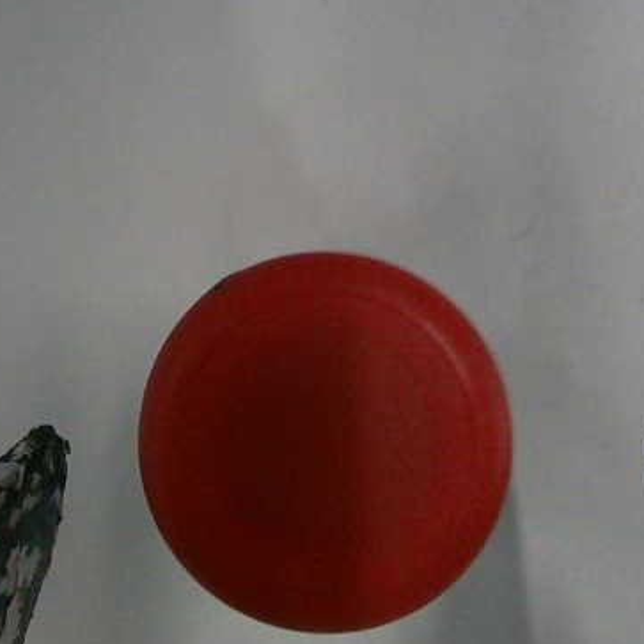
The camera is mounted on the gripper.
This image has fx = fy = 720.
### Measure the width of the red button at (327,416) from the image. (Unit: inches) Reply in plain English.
The physical width of the red button at (327,416) comes out to 1.5 in.

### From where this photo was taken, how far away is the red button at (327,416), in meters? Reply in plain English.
From the viewpoint of this photo, the red button at (327,416) is 0.078 m away.

